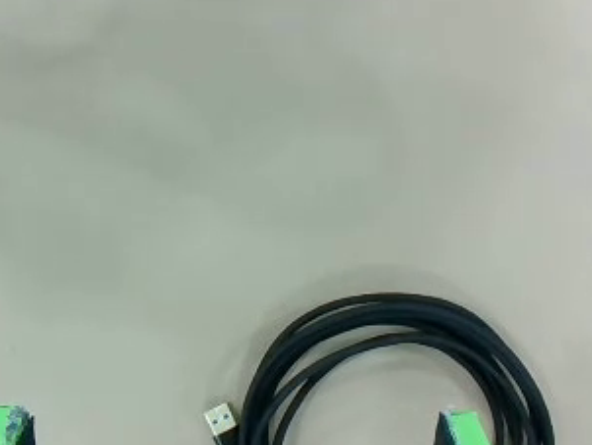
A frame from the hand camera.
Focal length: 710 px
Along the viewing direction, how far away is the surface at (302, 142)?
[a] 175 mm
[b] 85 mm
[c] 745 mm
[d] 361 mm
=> [d]
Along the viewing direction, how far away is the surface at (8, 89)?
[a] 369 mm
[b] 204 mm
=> [a]
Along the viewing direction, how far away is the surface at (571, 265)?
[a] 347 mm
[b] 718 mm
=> [a]
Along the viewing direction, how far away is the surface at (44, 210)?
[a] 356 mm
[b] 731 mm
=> [a]
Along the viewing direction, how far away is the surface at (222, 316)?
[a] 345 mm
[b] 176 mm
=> [a]
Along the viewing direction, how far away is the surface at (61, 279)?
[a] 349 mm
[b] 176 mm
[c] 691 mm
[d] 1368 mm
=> [a]
